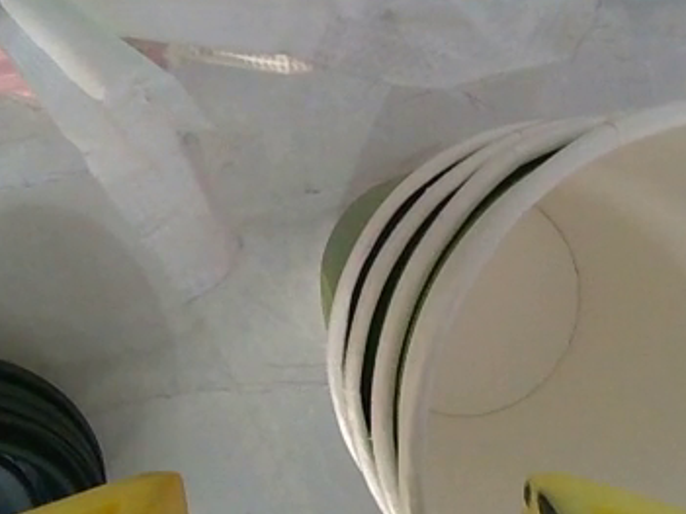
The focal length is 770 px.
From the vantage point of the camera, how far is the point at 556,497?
84 mm

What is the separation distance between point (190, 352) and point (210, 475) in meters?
0.04

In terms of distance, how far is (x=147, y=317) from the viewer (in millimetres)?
247

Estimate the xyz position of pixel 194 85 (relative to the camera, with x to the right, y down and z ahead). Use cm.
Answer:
(-4.7, -5.4, 24.0)

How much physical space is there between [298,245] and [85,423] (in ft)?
0.28

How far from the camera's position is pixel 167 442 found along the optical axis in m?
0.25

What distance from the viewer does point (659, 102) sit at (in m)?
0.27

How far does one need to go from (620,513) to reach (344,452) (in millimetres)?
189

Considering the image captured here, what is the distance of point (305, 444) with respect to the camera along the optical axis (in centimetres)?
26.0

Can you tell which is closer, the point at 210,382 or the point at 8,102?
the point at 8,102

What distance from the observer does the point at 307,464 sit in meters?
0.26

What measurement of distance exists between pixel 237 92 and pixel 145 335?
0.08 metres

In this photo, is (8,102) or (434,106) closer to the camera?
(8,102)

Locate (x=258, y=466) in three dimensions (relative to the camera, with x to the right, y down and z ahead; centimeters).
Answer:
(-2.8, 6.9, 25.9)

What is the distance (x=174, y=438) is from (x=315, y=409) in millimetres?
47

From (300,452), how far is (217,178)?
9.5 cm

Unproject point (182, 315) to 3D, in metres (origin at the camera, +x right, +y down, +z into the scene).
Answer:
(-0.052, 0.019, 0.249)

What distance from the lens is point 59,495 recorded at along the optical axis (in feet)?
0.67

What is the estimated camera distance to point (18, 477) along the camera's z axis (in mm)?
198

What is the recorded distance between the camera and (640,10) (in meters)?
0.26
